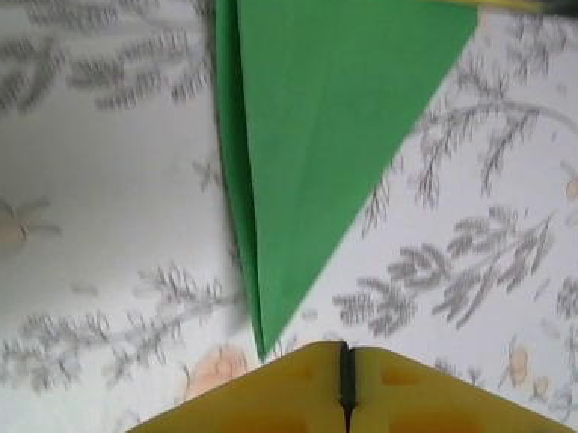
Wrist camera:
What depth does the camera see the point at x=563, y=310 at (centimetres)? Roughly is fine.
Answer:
24
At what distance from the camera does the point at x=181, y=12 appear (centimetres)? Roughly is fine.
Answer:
15
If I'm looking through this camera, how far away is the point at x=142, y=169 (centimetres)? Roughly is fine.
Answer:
15
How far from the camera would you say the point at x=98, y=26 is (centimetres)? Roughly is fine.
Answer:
14
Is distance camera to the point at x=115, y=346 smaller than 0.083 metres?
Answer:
No.
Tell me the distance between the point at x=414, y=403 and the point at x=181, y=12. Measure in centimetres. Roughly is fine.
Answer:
11
